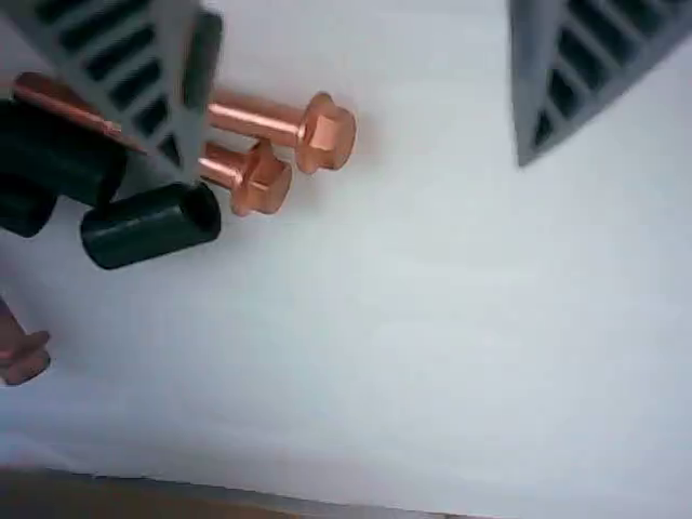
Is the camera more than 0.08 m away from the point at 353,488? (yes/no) yes
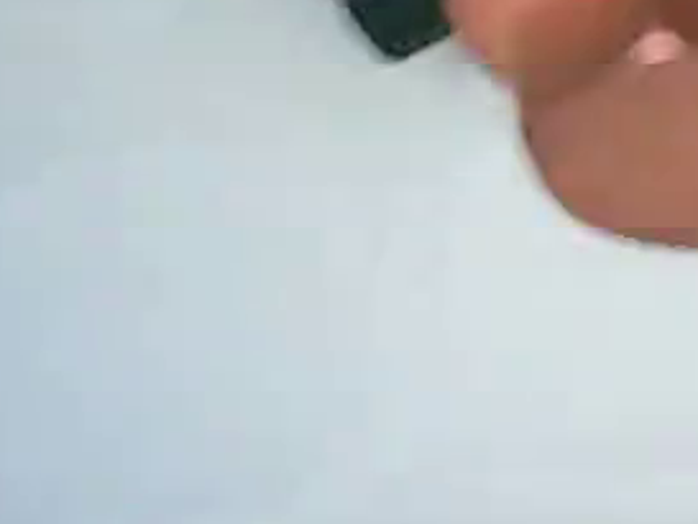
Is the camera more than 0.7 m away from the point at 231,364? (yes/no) no
